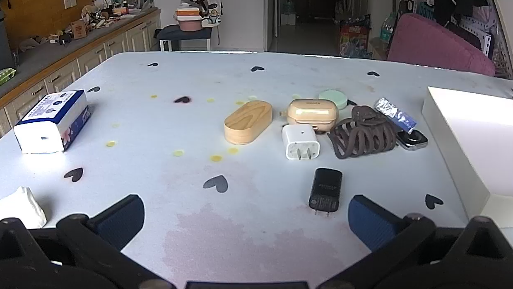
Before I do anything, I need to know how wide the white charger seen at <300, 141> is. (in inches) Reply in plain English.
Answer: To fit around the white charger seen at <300, 141>, the fingers should spread 1.7 inches.
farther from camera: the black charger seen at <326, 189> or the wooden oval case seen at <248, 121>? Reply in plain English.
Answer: When the black charger seen at <326, 189> and the wooden oval case seen at <248, 121> are compared by camera distance, the farther is the wooden oval case.
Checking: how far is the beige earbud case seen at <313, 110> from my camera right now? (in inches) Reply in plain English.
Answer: The beige earbud case seen at <313, 110> is at a depth of 16.5 inches.
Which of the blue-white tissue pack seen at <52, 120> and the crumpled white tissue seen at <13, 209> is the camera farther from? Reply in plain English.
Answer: For the blue-white tissue pack seen at <52, 120> versus the crumpled white tissue seen at <13, 209>, the deeper object is the blue-white tissue pack.
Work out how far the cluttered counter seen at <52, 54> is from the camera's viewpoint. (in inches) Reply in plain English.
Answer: The z-distance from the camera to the cluttered counter seen at <52, 54> is 64.8 inches.
